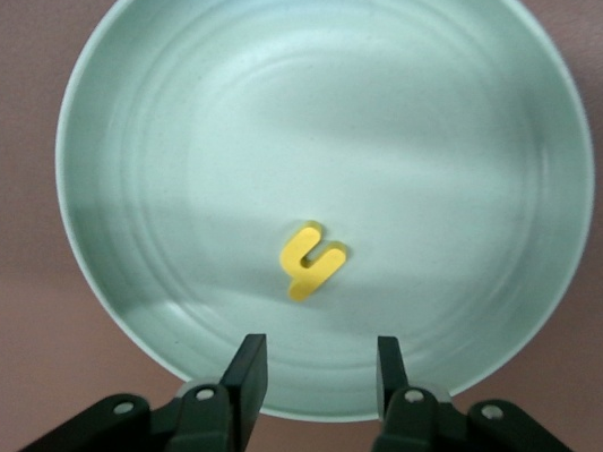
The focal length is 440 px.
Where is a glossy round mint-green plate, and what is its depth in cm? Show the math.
Location: (351, 80)
Edges: (58, 176), (592, 176)
Span in pixels = 592 - 58 = 534 px
True span ≈ 19.3 cm
Distance from the camera = focal length · true span / span in pixels = 440 · 19.3 / 534 = 15.9 cm
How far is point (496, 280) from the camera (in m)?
0.192
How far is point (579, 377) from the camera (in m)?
0.226
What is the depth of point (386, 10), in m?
0.155
